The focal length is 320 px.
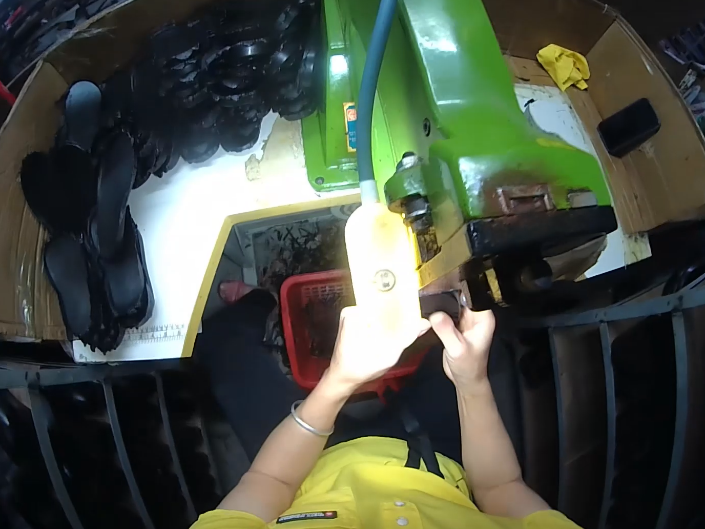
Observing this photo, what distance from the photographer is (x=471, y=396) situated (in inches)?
13.18

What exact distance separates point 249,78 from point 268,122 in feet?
0.487

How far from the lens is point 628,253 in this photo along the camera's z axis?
18.72 inches

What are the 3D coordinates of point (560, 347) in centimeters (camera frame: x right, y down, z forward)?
(62.8, 25.5, 78.3)

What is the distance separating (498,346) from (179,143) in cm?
131.8

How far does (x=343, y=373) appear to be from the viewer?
31.0cm

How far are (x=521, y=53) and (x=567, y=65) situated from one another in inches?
5.10

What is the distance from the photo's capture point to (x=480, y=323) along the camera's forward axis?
1.042ft

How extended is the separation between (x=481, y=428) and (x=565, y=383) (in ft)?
2.189

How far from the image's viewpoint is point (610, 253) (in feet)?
1.551

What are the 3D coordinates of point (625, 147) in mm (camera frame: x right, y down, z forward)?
(668, -284, 512)

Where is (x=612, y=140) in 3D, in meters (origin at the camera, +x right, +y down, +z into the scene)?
(0.629, -0.300, 0.522)

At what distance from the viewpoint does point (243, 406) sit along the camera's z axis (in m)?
1.094

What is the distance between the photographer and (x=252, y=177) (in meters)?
0.471

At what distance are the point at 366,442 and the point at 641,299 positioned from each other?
0.837m

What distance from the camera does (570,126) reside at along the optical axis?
1.789 feet

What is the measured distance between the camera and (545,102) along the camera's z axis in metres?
0.557
